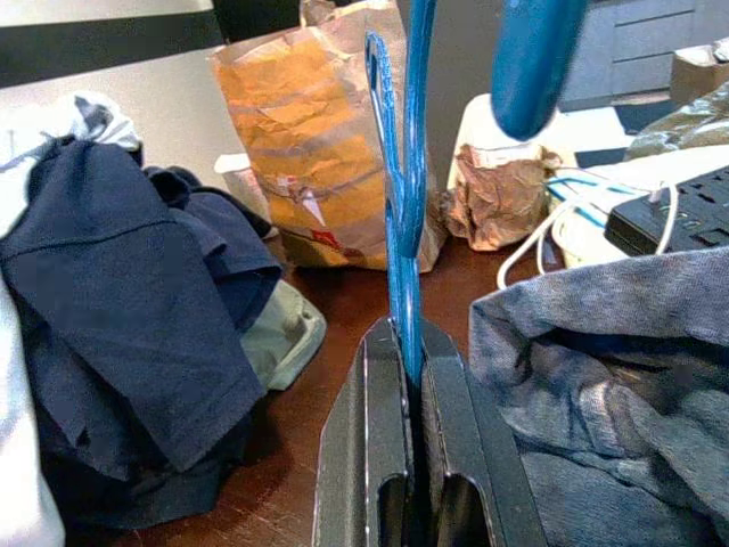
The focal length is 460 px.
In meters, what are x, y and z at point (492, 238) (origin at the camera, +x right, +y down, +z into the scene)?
(0.134, -0.029, 0.492)

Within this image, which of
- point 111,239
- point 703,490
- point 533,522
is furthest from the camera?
point 111,239

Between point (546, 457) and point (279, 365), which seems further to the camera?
point (279, 365)

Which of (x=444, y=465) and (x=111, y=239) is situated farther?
(x=111, y=239)

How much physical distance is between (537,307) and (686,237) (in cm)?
18.1

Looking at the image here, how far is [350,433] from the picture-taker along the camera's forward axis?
7.3 centimetres

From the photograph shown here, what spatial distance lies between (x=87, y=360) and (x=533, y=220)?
423mm

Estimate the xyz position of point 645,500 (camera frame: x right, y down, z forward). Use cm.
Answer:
(10.8, 9.1, 17.9)

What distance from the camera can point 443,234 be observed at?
53.3 centimetres

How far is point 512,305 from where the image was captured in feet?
0.70

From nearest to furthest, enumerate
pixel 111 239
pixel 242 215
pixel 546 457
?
pixel 546 457 → pixel 111 239 → pixel 242 215

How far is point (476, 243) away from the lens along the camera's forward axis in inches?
20.02

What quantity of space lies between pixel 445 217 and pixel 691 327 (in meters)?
0.37

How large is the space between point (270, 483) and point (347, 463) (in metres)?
0.27

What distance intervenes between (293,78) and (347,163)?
8.9 cm

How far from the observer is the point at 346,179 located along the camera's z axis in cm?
44.8

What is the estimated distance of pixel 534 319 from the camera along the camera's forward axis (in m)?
0.21

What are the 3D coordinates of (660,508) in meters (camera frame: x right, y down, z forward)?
(0.113, 0.093, 0.178)

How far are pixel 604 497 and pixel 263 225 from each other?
1.229 feet

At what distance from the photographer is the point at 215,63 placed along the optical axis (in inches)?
16.87

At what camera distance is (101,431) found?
10.96 inches

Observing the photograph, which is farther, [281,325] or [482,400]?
[281,325]

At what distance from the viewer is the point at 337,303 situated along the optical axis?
1.570 ft
